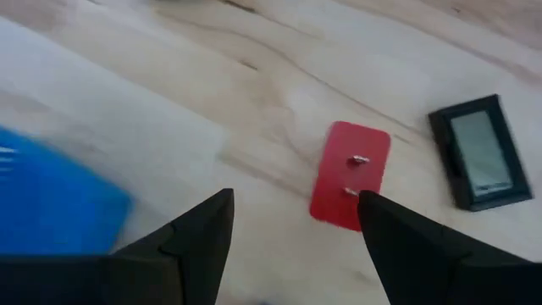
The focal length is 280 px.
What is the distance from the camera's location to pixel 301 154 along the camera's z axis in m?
0.181

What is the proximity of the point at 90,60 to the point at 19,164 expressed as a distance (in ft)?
0.291

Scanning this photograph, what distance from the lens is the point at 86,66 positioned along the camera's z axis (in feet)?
0.649

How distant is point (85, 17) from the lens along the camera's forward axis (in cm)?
20.1

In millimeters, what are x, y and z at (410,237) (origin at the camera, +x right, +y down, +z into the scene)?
(37, 22, 72)

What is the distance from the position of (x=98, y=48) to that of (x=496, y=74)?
0.275 metres

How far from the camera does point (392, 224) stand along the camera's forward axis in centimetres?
8.1

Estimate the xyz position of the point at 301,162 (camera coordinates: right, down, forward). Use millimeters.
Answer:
(20, 5, 181)

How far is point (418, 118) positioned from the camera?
178 millimetres

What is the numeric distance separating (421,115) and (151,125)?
18.2 centimetres

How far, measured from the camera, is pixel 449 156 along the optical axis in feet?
0.540

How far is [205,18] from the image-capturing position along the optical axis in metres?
0.194

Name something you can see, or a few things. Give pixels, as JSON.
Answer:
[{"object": "red block", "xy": [351, 175]}]

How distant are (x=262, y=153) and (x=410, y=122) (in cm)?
9.9

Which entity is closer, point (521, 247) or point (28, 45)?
point (521, 247)

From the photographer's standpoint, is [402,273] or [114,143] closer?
[402,273]

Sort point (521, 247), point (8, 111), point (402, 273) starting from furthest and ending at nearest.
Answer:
1. point (8, 111)
2. point (521, 247)
3. point (402, 273)

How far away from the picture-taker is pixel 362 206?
0.102 meters
